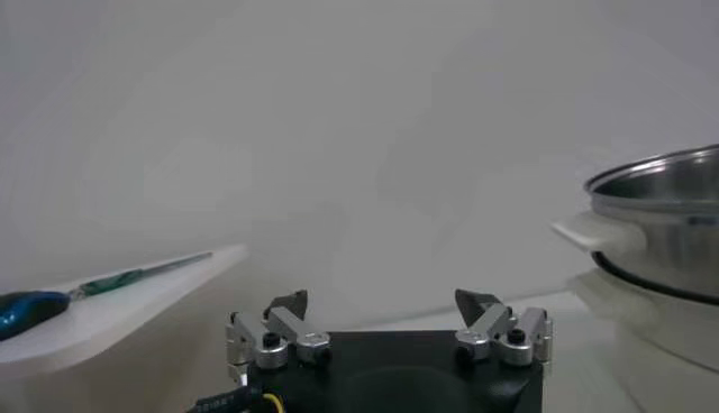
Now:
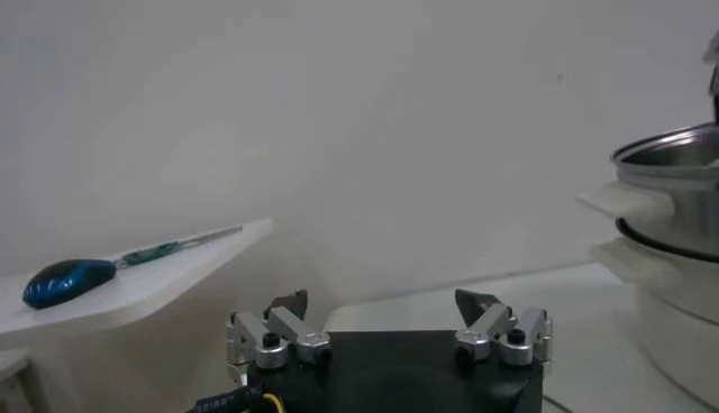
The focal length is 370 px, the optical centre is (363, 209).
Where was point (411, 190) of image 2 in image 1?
[389, 215]
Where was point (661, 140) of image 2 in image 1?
[633, 169]
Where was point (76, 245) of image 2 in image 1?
[38, 271]
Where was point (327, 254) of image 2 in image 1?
[303, 280]
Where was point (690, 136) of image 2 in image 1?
[662, 164]
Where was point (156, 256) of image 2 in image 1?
[117, 285]
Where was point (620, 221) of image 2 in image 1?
[596, 254]
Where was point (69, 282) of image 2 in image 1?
[10, 318]
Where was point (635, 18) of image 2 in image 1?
[606, 49]
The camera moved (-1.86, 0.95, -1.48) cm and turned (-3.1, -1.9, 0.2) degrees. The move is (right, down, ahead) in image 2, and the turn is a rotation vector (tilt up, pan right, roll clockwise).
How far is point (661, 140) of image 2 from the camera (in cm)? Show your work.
Same point in image 1: (633, 169)
Lens distortion: small
With the camera's turn undone = (633, 169) rotated by (3.1, 1.9, -0.2) degrees = (654, 146)
Parallax in x = 654 - 661 = -7 px, too small to triangulate
Estimated depth ≈ 40.3 cm
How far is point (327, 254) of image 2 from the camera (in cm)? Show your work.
Same point in image 1: (303, 280)
Lens distortion: small
With the camera's turn undone = (303, 280) rotated by (3.1, 1.9, -0.2) degrees = (316, 259)
Parallax in x = 316 - 327 = -11 px
Pixels from centre = 316 - 363 = -47 px
Depth = (focal length × move right - pixels from centre × move ahead) / parallax = (370 × (-1.86) - (-47) × (-1.48)) / (-11) = (-688.2 - 69.56) / (-11) = -757.76 / (-11) = 68.9 cm
